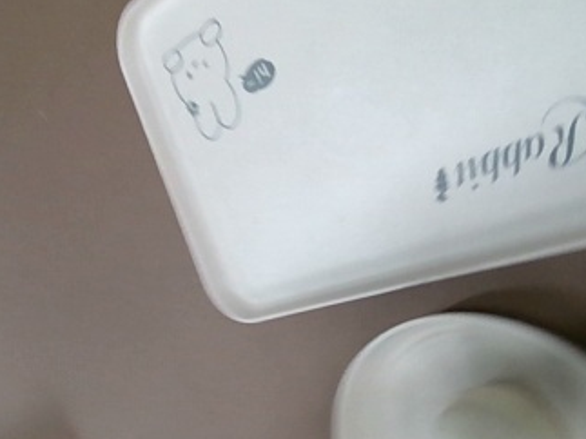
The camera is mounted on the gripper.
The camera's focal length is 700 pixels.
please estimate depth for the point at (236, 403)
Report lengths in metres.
0.522 m

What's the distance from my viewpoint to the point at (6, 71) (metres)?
0.610 m

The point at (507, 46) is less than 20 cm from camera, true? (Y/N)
N

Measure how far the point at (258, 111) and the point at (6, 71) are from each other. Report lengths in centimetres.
29.3 cm

